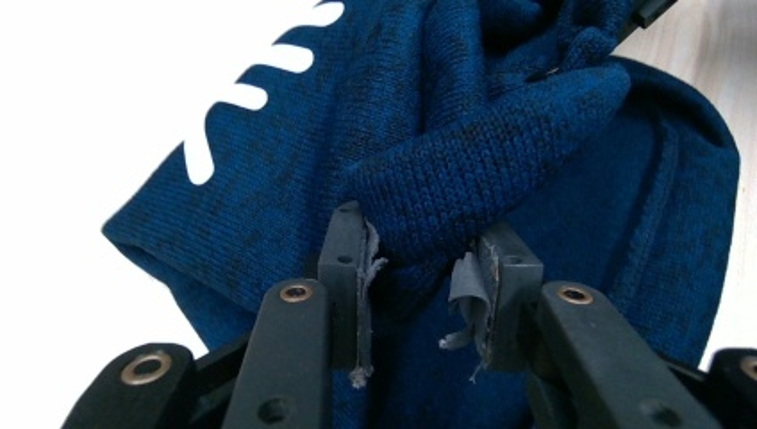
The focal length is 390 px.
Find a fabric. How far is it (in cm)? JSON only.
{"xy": [550, 147], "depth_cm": 8.5}
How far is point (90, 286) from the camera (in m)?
0.145
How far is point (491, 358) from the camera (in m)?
0.080
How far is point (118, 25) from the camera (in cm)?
21.6
